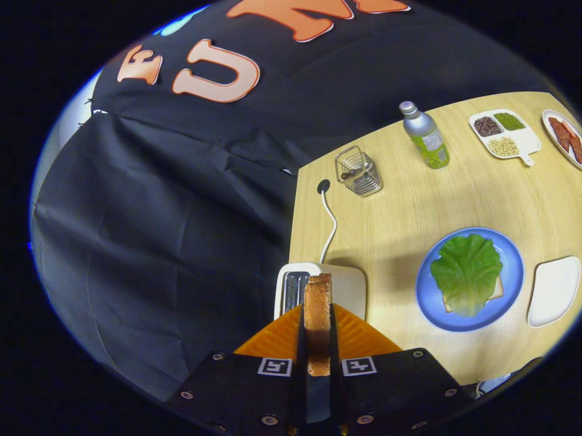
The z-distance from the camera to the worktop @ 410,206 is 371 millimeters.
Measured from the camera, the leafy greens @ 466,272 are 213 millimeters away.
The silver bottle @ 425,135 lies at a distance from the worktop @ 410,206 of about 182 millimeters.
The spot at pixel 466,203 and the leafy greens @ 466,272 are 156 millimeters apart.
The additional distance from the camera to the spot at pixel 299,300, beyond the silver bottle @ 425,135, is 109 millimeters.
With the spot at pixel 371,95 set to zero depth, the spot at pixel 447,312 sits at -221 millimeters.
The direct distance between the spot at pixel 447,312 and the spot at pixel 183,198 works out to 970 millimeters.
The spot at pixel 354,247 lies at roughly 457 millimeters from the camera.
